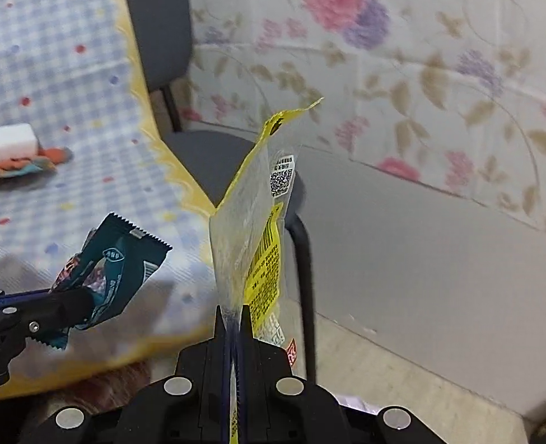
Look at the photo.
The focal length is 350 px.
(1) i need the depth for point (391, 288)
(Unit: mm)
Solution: ~659 mm
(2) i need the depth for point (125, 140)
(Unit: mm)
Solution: ~543 mm
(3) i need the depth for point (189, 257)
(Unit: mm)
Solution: ~296 mm
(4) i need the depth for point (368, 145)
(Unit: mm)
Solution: ~561 mm
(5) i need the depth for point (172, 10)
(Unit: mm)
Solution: ~523 mm
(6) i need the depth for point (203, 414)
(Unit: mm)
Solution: ~71 mm
